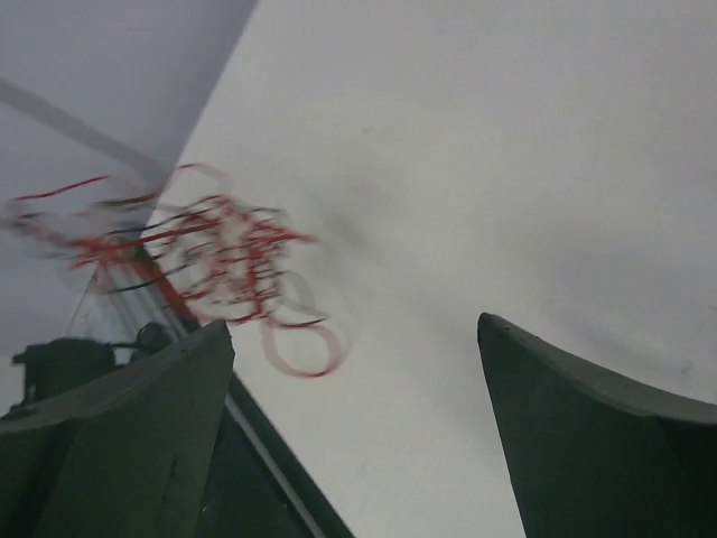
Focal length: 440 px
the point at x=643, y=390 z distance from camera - 8.3 cm.
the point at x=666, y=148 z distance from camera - 25.9 cm.
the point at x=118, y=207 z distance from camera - 65.6 cm.
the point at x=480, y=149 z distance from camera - 33.2 cm.
